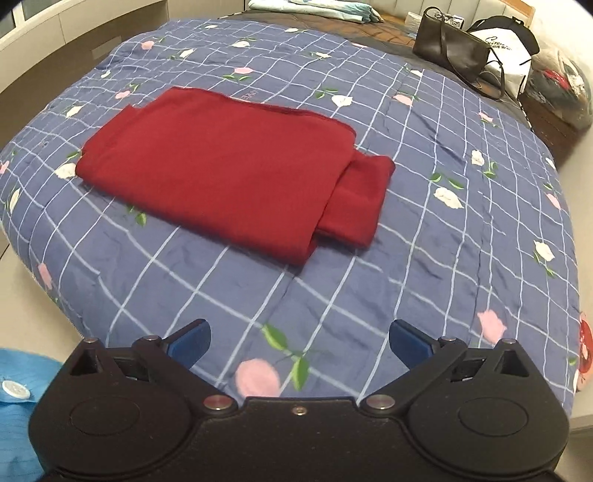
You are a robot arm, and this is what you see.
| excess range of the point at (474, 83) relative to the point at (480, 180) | 13.3 inches |
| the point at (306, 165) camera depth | 14.3 inches |
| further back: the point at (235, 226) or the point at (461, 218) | the point at (461, 218) |
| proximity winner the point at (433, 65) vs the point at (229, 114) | the point at (229, 114) |
